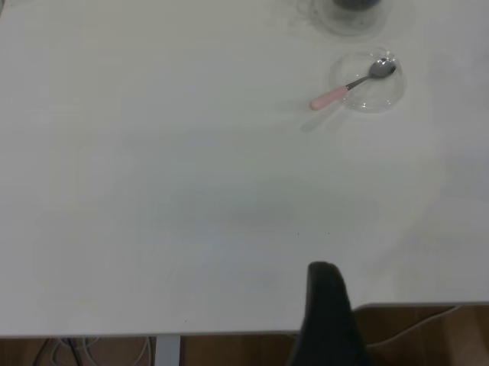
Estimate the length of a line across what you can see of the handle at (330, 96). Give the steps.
Actual size ≈ 5.2 cm
Opposite edges: (311, 107), (346, 87)
Size in pixels = √((346 - 311)² + (107 - 87)²) = 40 px
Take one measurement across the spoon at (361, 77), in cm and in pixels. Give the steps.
Actual size ≈ 12.2 cm
Opposite edges: (309, 104), (393, 62)
Size in pixels = √((393 - 309)² + (104 - 62)²) = 94 px
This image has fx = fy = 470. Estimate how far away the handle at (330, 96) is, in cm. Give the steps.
Depth = focal length × actual size / size in pixels = 470 × 5.2 / 40 = 61.1 cm
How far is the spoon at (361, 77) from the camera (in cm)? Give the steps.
Depth = focal length × actual size / size in pixels = 470 × 12.2 / 94 = 61.0 cm
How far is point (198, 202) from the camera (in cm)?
51.4
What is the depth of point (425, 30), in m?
0.612
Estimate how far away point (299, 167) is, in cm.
53.0
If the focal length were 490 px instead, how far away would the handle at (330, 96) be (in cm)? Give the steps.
Depth = focal length × actual size / size in pixels = 490 × 5.2 / 40 = 63.7 cm
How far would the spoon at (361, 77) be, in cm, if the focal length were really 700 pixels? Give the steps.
Depth = focal length × actual size / size in pixels = 700 × 12.2 / 94 = 90.9 cm
